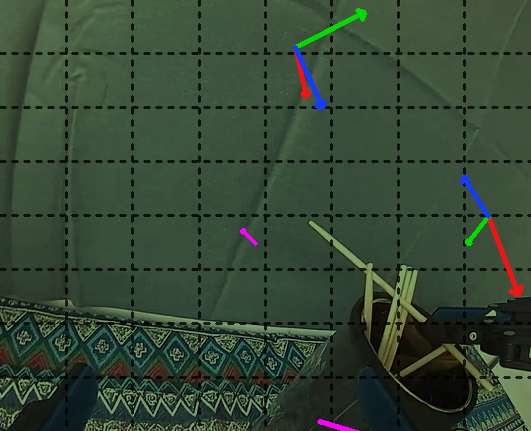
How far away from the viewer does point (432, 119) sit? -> Maybe 299 mm.
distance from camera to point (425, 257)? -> 398 mm or so.
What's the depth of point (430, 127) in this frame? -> Maybe 303 mm.
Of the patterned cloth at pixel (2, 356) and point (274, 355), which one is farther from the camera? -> Point (274, 355), it's more distant.
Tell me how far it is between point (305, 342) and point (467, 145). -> Just about 299 mm.
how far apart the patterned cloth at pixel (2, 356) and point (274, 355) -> Roughly 282 mm.
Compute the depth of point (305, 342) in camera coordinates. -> Approximately 391 mm.
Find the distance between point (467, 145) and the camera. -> I'd estimate 327 mm.
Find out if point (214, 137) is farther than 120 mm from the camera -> Yes
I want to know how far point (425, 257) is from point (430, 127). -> It comes to 171 mm.
